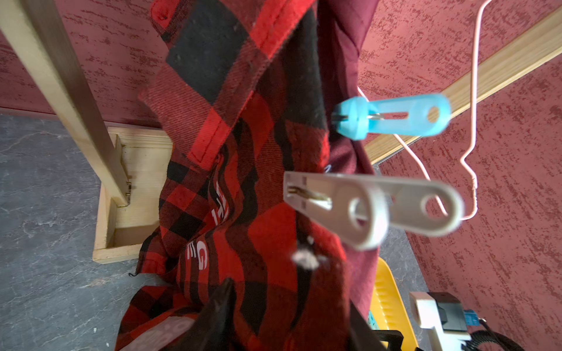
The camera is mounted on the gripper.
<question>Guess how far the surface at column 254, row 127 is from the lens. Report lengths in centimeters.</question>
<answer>12.0 cm.</answer>
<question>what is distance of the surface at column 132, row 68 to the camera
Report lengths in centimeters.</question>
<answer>36.2 cm.</answer>
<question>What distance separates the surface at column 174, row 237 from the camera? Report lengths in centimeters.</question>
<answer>34.3 cm.</answer>
